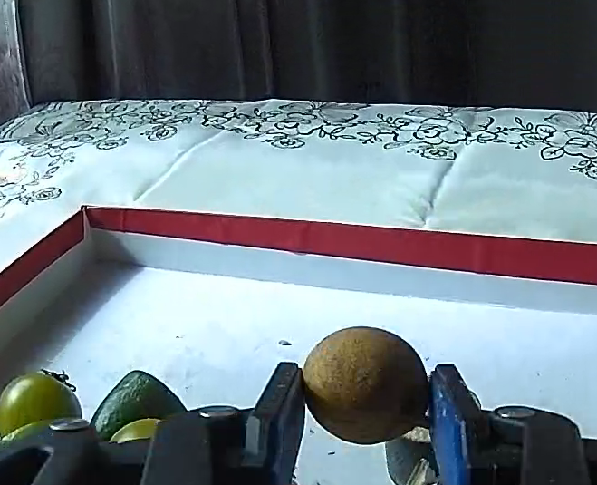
Q1. how far is the spot at (x=412, y=441) from the spot at (x=176, y=431) in real life
A1. 0.127 m

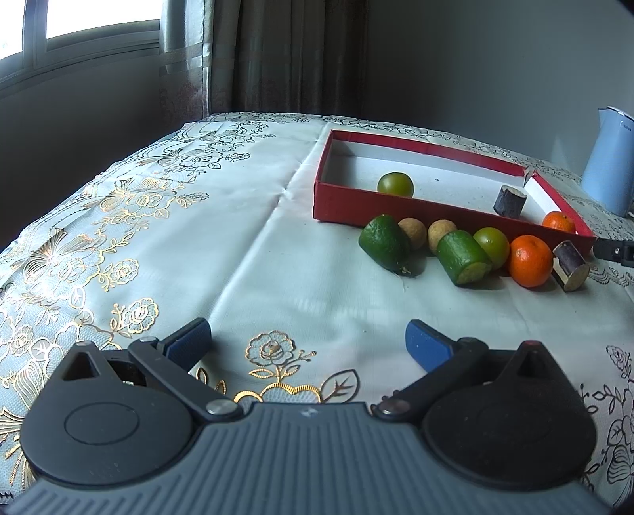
Q2. how far is the spot at (x=190, y=255) from the spot at (x=214, y=154) in real life
A2. 0.221 m

